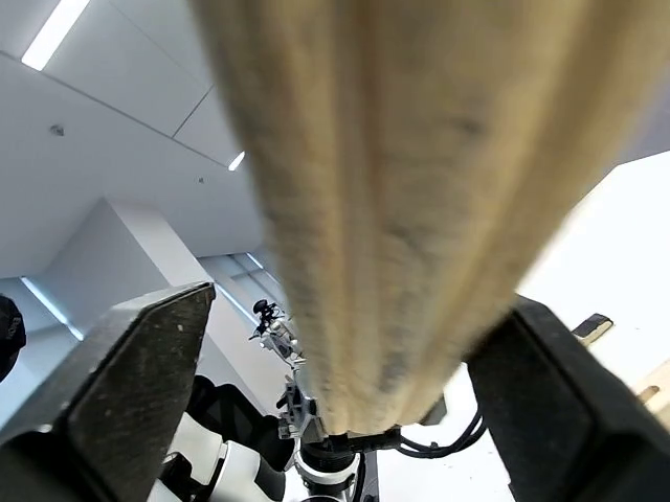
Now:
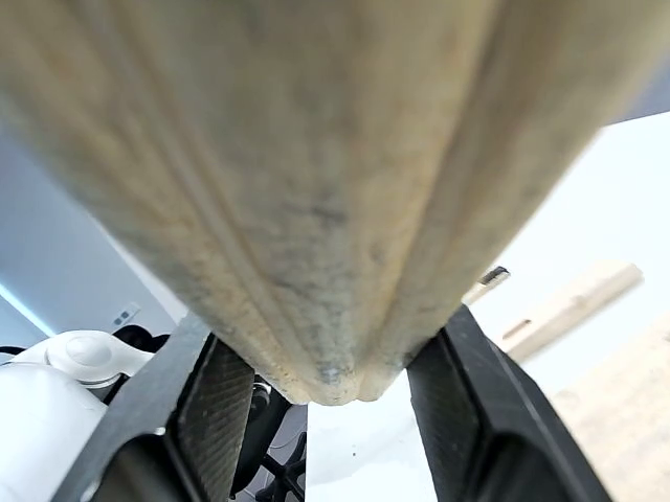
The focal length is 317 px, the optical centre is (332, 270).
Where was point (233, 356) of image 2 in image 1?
on the gripper
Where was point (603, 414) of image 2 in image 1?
out of view
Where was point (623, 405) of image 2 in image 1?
out of view
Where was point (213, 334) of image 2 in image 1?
on the gripper
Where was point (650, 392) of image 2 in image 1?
out of view
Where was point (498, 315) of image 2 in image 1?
hidden
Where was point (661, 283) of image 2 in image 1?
out of view
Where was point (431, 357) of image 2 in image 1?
on the gripper
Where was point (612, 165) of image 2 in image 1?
out of view
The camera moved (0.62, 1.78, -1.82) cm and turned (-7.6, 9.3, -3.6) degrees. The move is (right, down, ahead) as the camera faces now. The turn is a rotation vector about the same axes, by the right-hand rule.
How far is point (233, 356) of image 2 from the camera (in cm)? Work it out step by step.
Match in image 1: it moves with the camera, so can't triangulate
Estimated depth ≈ 7.2 cm
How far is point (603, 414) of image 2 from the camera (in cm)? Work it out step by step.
Match in image 1: out of view, so can't triangulate
Estimated depth ≈ 22.9 cm
